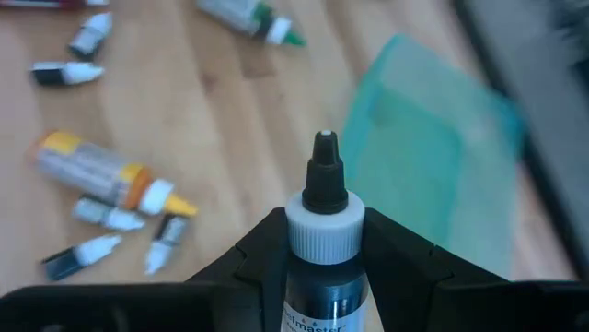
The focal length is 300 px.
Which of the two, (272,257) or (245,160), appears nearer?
(272,257)

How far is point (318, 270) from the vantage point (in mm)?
96

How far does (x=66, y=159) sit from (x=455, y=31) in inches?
20.09

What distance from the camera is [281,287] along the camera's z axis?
0.271 feet

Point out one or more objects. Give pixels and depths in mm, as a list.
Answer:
- white-capped bottle (324,242): 93 mm

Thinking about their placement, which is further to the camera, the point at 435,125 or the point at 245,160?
the point at 435,125

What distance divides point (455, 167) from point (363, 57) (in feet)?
0.596

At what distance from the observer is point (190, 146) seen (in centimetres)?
27.7

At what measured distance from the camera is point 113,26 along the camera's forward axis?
28.0 cm

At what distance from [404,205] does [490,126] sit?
0.149 metres

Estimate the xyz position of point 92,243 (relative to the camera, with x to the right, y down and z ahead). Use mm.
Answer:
(-152, 56, 221)

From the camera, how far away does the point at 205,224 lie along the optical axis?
26.5 cm

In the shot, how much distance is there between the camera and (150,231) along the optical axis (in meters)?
0.248

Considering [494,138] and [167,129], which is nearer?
[167,129]

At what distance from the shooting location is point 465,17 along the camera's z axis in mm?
449

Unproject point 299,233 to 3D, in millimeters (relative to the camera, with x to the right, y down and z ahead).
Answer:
(1, 21, 95)

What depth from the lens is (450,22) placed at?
0.450 metres

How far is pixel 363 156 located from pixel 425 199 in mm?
93
